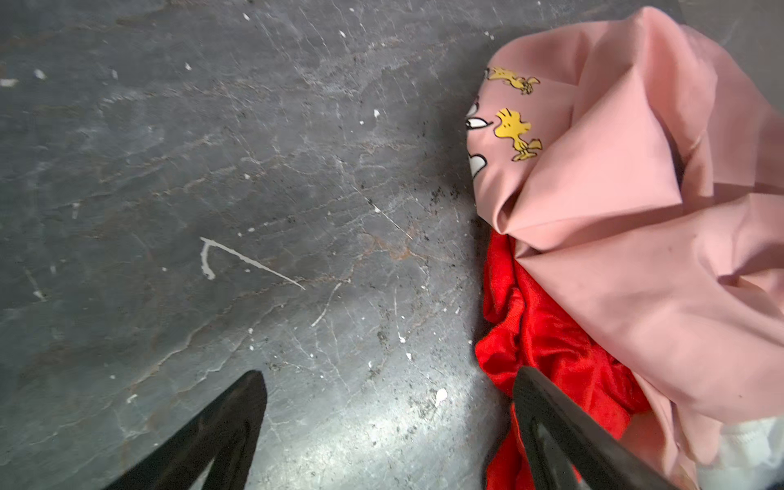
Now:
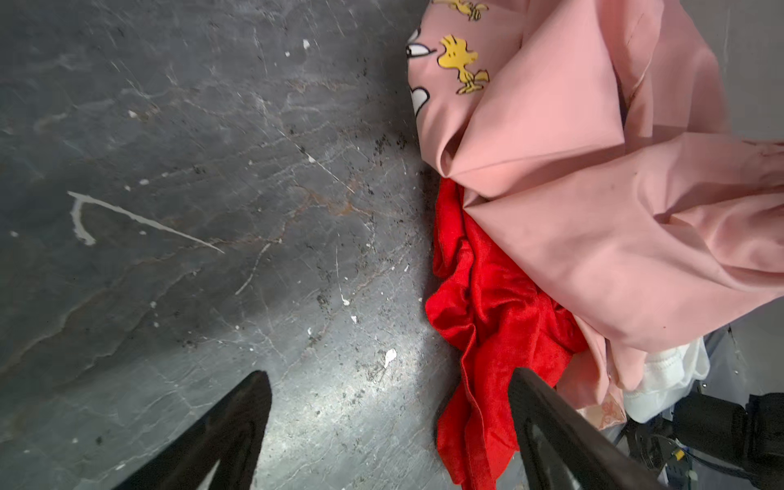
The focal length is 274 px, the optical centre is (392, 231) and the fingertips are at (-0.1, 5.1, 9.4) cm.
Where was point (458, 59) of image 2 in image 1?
[513, 129]
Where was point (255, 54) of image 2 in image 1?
[337, 124]
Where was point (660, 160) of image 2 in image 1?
[722, 221]
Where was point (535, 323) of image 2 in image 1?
[590, 376]
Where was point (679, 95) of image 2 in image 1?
[741, 153]
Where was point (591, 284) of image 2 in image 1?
[650, 342]
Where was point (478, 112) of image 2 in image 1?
[532, 177]
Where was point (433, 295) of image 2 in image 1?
[483, 339]
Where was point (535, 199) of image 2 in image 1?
[588, 255]
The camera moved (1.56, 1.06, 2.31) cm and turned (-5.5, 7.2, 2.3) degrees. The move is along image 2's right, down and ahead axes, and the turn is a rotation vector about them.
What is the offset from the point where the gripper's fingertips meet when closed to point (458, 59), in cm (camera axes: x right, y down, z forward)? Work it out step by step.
Same point in image 1: (513, 129)
Lens distortion: small
Corrected for the turn = (513, 129) rotated by (5.5, -7.2, -2.3) degrees = (473, 99)
Parallax in y = 99 - 59 = 40 px
Pixels from centre = 99 - 231 = -132 px
Depth = (focal length * move down - pixels from centre * move ahead) / parallax = (274 * 1.06 - (-132) * 2.31) / 40 = (290.44 - (-304.92)) / 40 = 595.36 / 40 = 14.9 cm
Right of the camera ≈ 3.6 cm
Down from the camera ≈ -8.7 cm
Offset = (right, down, depth) - fingertips = (3.6, -8.7, 14.9) - (-0.1, 5.1, 9.4) = (3.7, -13.8, 5.5) cm
Is that point where the fingertips would close? no
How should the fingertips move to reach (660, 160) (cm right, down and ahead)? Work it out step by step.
Same point in image 1: (722, 221)
Lens distortion: small, but non-square pixels can throw off triangulation
Depth ≈ 16.5 cm
Right of the camera ≈ 16.1 cm
Down from the camera ≈ -4.0 cm
Offset = (right, down, depth) - fingertips = (16.1, -4.0, 16.5) - (-0.1, 5.1, 9.4) = (16.2, -9.1, 7.1) cm
Is that point where the fingertips would close? no
